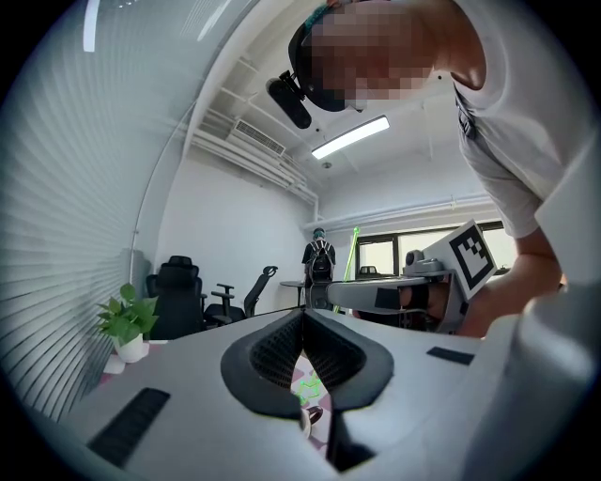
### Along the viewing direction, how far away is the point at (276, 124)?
2.0 meters

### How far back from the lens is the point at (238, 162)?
2.1 meters

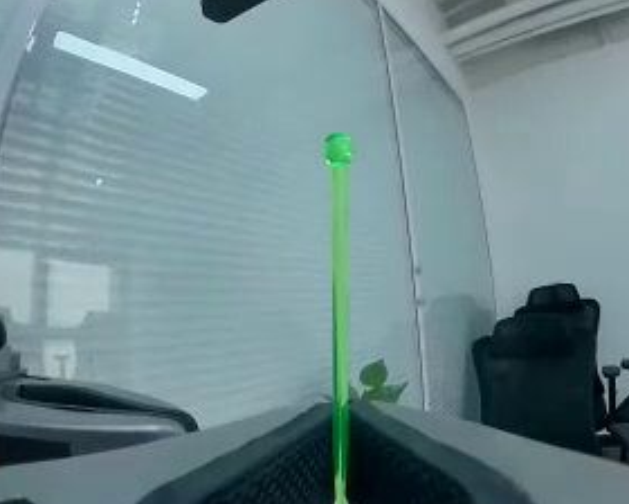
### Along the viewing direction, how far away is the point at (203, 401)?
0.5 meters

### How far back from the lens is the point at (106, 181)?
0.5 meters

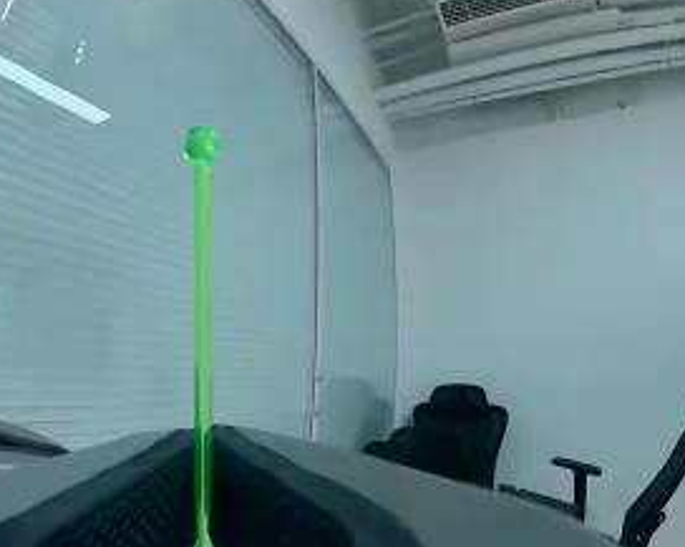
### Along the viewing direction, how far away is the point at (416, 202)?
2.6 meters

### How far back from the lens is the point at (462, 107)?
2.6 meters

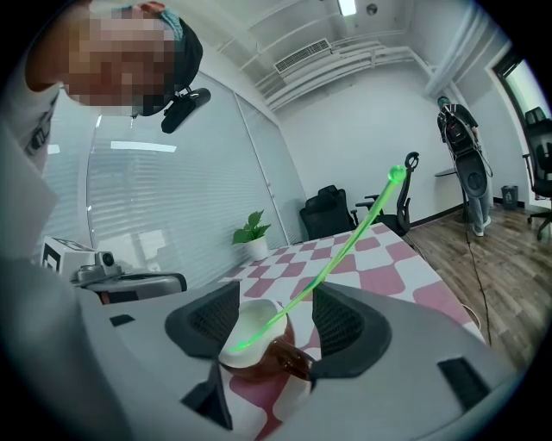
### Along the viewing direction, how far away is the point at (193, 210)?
0.5 meters

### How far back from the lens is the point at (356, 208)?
1.9 meters

